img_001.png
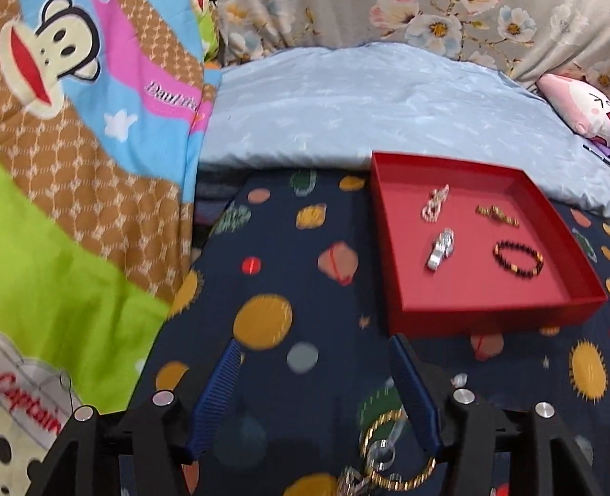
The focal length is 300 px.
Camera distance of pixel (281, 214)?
35.1 cm.
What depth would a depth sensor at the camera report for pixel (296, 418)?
18.6 cm.
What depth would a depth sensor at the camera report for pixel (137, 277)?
29.8 cm.
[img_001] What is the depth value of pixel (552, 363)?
18.6 cm.
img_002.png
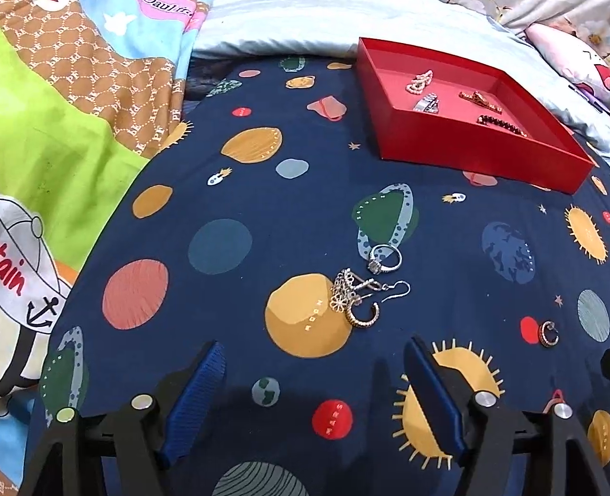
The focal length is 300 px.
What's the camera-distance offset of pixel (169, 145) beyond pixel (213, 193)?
4.1 cm.
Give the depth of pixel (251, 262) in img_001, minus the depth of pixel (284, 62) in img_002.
-7.3 cm.
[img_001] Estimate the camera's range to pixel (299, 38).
90.6 cm.
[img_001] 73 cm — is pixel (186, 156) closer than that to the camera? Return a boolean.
True
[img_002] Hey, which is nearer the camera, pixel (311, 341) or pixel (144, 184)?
Pixel (311, 341).
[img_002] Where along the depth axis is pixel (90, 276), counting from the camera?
16.2 cm.
